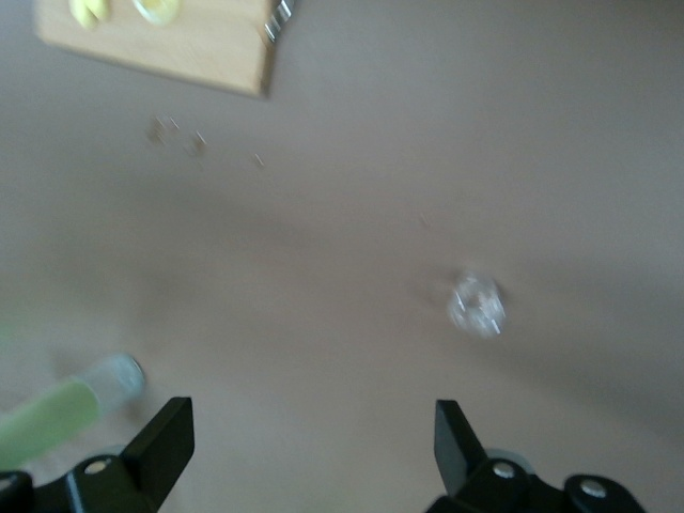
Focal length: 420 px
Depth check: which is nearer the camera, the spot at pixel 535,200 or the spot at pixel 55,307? The spot at pixel 535,200 is the nearer one.
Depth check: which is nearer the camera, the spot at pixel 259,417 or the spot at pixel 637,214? The spot at pixel 637,214 is the nearer one.
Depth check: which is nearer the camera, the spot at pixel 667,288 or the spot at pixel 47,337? The spot at pixel 667,288 is the nearer one.
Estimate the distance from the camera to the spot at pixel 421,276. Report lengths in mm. The camera is 469 mm from the spot at pixel 421,276.
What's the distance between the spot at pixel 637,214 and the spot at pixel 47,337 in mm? About 871 mm apart.
